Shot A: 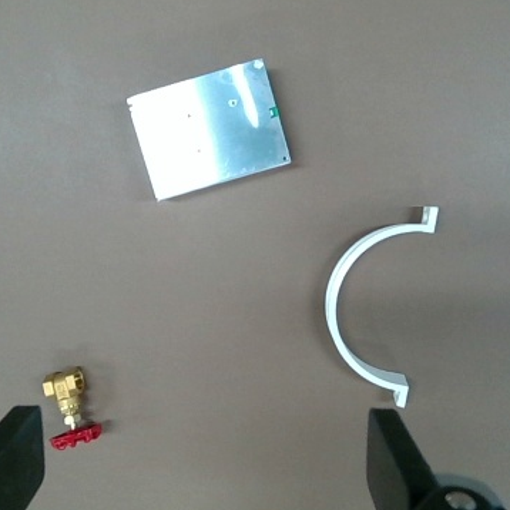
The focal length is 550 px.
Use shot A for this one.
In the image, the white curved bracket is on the right.
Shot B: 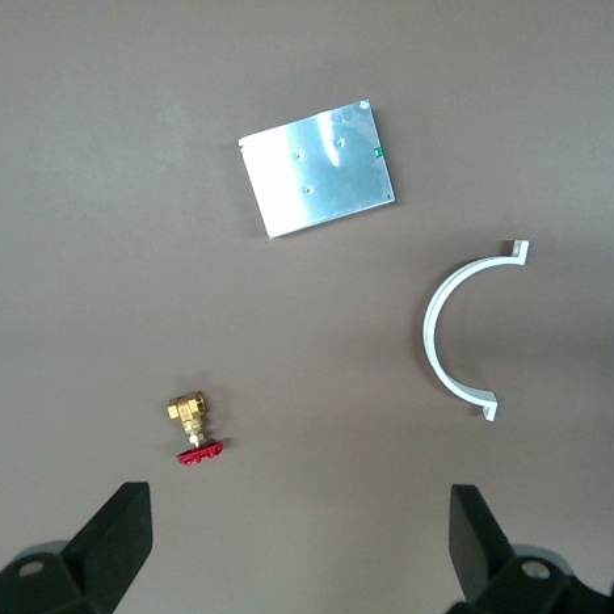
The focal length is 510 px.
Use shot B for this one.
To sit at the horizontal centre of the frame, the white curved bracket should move left.
